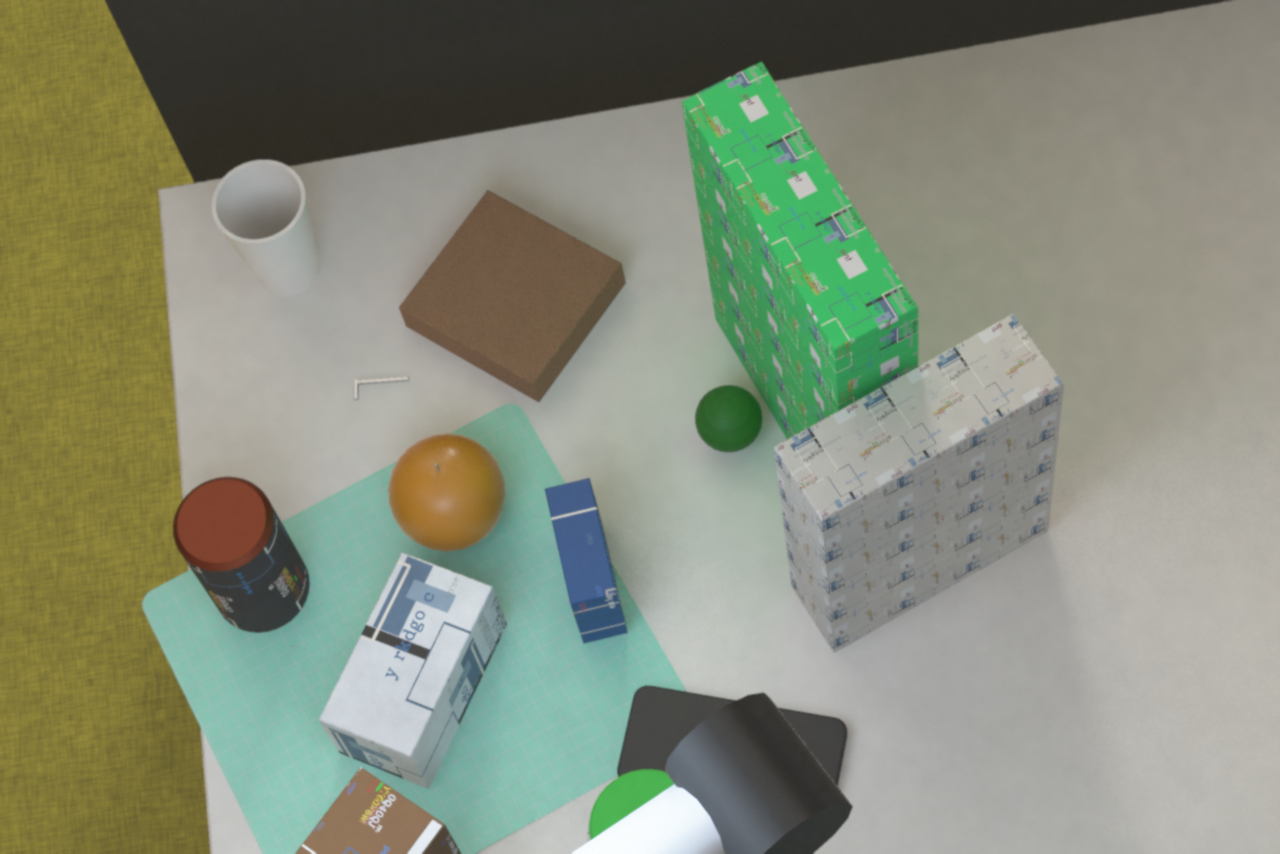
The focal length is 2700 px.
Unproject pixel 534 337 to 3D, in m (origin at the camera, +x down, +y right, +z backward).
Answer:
(-0.062, -0.073, -1.875)

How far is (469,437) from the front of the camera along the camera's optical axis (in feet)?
6.174

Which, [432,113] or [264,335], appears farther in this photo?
[432,113]

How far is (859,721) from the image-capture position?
177.0cm

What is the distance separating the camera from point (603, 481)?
1859 mm

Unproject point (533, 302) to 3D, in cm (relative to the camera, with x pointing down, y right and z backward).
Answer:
(-8.7, -7.4, -188.6)

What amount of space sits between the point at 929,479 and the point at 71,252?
4.399 feet

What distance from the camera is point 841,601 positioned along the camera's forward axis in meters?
1.715

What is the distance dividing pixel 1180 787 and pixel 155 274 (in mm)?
1328

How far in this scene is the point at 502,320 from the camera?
1.883 meters

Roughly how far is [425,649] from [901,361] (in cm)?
36.9

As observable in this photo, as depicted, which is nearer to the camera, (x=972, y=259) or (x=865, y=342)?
(x=865, y=342)

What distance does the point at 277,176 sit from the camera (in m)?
1.887

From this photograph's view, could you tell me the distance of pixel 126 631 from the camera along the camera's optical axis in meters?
2.537

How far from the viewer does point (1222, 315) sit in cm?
186.6

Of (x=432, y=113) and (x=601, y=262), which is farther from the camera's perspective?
(x=432, y=113)

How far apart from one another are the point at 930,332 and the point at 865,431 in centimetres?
29.6
